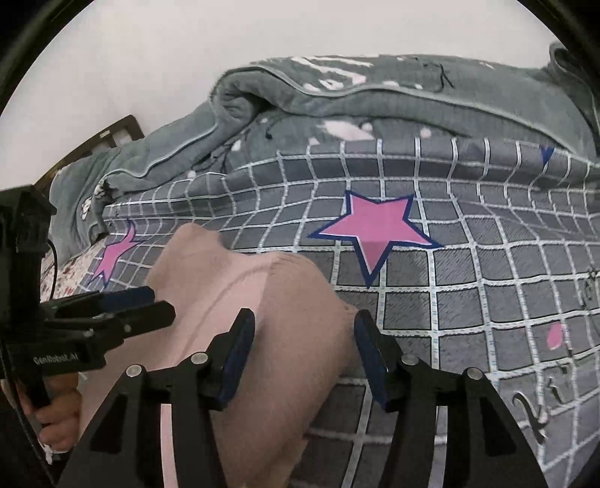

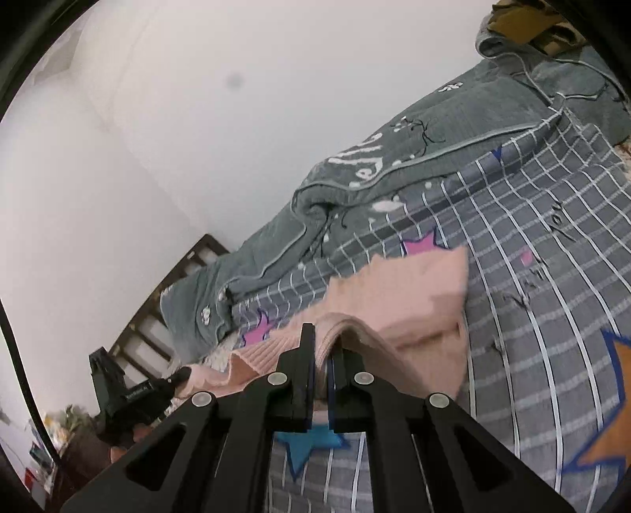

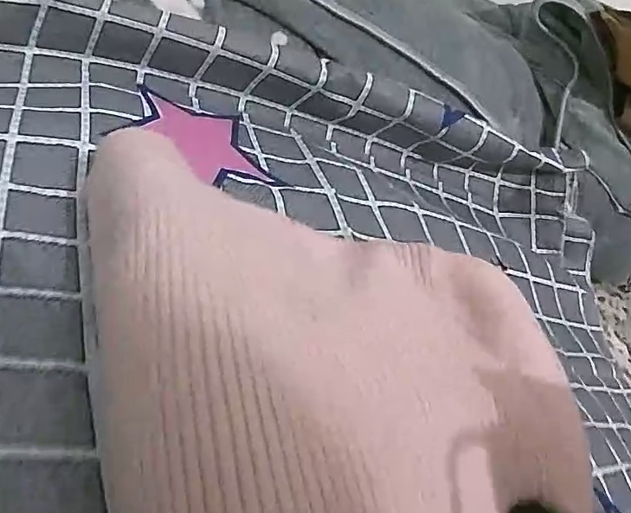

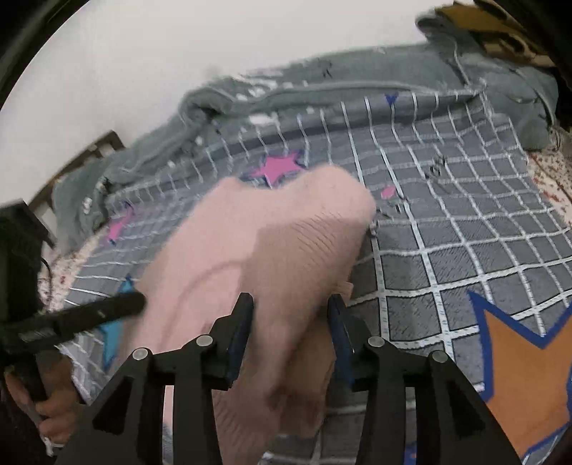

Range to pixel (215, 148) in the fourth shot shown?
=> 42.8 cm
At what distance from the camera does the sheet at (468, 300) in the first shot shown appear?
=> 14.3 cm
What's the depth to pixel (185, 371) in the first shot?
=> 6.5 cm
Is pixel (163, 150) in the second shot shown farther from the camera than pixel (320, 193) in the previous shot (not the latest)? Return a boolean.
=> True
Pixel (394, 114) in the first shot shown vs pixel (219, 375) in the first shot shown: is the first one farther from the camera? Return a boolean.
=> True
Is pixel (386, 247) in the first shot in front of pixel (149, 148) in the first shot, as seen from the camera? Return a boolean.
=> True
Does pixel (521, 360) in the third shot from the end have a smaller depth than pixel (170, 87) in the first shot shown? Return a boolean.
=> True
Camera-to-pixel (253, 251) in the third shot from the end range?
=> 78.4 cm
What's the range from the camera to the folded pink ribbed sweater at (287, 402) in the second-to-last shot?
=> 14.6 cm
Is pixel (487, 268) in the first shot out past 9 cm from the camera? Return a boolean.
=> True
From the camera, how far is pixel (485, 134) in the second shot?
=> 31.9 cm
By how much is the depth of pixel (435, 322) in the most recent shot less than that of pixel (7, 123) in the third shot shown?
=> 15.9 cm
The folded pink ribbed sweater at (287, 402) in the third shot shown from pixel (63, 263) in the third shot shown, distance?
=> 13.2 cm
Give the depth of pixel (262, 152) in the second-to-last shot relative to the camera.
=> 38.6 cm
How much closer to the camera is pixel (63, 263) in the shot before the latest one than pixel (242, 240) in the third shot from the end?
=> 106.7 cm
